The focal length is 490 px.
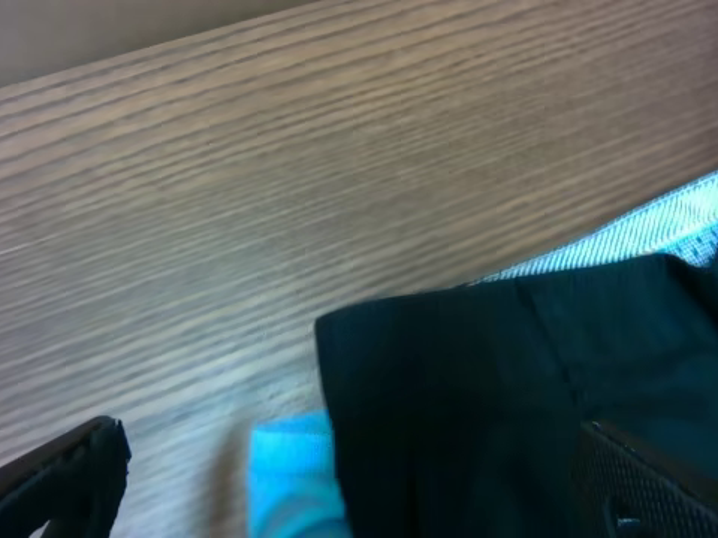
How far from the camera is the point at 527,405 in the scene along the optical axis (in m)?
0.187

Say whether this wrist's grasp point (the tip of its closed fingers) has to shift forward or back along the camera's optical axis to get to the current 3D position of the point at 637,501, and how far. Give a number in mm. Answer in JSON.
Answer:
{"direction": "back", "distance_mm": 19}

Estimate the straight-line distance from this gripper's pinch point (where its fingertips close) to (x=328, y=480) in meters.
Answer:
0.087

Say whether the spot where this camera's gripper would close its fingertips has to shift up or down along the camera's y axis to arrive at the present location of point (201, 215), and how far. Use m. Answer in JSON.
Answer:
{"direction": "up", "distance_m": 0.057}

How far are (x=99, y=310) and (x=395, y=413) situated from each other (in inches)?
4.84

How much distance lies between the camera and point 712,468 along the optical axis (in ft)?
0.596

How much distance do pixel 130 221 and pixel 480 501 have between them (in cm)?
17.7

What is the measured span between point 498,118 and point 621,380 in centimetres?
13.0

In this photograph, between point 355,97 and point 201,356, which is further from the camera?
point 355,97

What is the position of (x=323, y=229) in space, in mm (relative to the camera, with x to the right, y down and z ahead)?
(-15, -17, 209)

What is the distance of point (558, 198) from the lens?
225 millimetres

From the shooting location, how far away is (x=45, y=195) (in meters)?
0.203

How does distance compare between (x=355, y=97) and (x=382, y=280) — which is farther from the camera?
(x=355, y=97)

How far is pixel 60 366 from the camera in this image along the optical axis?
181 millimetres

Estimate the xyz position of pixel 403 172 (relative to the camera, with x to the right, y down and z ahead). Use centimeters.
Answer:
(2.0, -4.4, 22.2)

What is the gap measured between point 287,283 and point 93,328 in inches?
3.06

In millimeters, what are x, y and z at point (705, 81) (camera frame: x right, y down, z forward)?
(181, -99, 256)

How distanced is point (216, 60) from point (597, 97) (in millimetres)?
191

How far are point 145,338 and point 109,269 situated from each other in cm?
3.3

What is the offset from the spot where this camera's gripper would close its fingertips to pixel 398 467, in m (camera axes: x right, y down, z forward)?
(0.017, 0.037, 0.081)

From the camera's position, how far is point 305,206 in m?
0.212

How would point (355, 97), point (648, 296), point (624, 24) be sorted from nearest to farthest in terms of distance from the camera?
1. point (648, 296)
2. point (355, 97)
3. point (624, 24)

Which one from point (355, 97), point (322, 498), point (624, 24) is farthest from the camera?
point (624, 24)

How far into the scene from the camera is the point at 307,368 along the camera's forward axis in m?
0.190

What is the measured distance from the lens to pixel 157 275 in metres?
0.196

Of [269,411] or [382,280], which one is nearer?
[269,411]

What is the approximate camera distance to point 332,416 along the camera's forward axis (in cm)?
18.0
